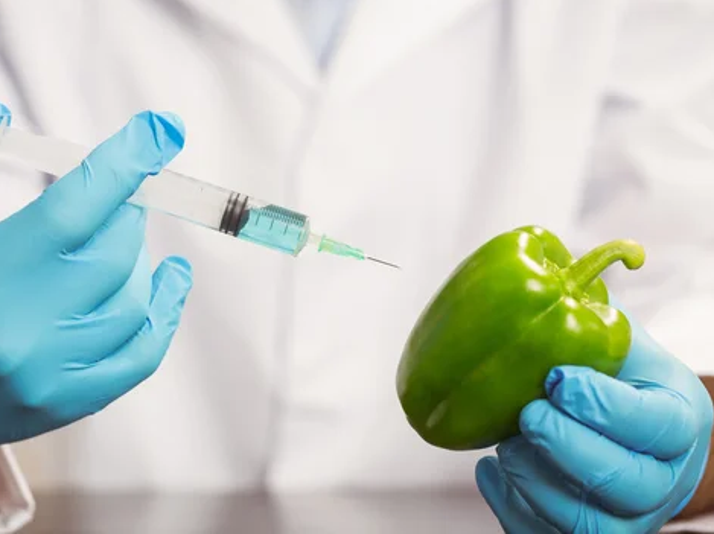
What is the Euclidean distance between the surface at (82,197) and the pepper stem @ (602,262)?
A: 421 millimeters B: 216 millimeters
B
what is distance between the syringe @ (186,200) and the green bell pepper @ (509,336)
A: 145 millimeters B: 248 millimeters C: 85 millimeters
A
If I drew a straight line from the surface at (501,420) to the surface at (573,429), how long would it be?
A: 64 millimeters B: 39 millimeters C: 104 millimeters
B
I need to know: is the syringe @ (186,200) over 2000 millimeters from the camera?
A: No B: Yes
A
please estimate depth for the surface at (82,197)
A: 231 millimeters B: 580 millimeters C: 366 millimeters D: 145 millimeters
B
